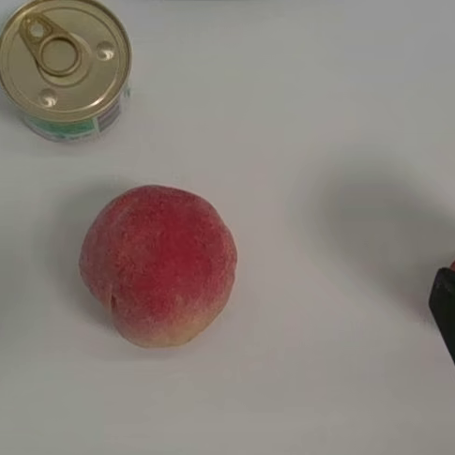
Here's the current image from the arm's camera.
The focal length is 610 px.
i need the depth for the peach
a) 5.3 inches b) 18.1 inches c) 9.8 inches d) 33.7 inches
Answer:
c
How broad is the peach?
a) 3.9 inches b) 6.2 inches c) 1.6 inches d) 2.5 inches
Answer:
d
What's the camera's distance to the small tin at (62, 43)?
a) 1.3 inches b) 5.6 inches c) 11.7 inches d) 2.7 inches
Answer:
c
